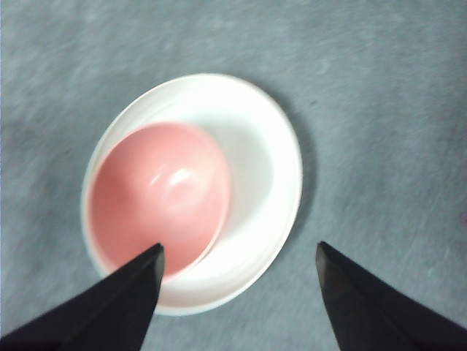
Which side of the fingers is the plate near (265, 161) on, and how far over?
It's 2.3 centimeters to the right.
how far sideways is the bowl near (157, 198) from the tool tip
Estimate: 7.8 centimeters to the left.
Approach-axis distance from fingertips to the bowl near (157, 198), please.
17.7 centimeters or so.
What's the approach distance from the fingertips to the plate near (265, 161)?
About 16.6 centimeters, forward only.
